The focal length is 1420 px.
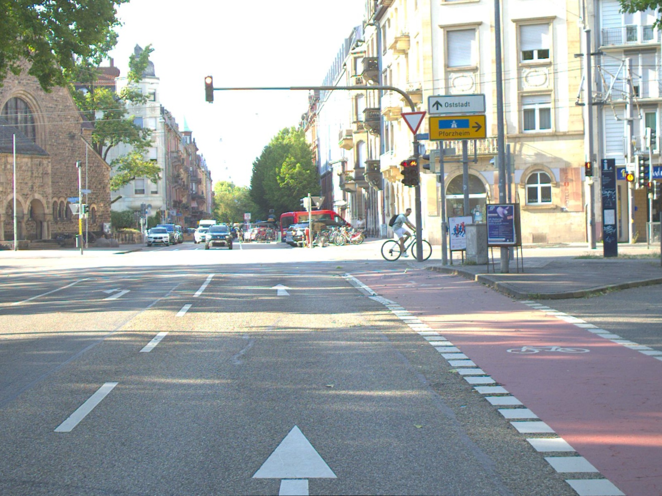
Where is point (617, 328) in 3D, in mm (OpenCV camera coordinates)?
(3637, 1025, 18043)

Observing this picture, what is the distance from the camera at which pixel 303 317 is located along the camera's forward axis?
813 inches

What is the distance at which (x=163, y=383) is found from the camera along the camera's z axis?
42.0ft

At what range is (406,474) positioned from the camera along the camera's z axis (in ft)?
27.1

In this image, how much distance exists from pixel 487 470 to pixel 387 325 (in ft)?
34.6

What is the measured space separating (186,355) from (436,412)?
5.20 meters

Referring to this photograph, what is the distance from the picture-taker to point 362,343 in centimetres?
1646

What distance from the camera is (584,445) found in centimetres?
933

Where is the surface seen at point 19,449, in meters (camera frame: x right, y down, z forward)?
(-2.03, 1.30, 9.22)

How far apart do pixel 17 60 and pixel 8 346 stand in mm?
33244

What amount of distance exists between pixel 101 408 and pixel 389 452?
9.31 ft

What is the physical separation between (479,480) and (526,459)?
80 centimetres

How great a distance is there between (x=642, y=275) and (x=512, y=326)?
10.9 metres

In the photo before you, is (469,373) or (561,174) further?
(561,174)

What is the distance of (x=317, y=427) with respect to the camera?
33.0ft

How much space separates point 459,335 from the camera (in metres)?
17.3

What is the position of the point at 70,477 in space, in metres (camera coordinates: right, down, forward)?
(-1.50, 1.32, 8.18)

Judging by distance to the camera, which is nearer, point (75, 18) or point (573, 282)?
point (573, 282)

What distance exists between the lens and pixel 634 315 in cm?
2008

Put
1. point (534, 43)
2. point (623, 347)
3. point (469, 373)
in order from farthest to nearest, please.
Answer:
1. point (534, 43)
2. point (623, 347)
3. point (469, 373)

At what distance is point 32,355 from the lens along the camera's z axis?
617 inches

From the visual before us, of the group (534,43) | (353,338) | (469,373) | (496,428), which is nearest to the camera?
(496,428)

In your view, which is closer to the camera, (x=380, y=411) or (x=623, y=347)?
(x=380, y=411)
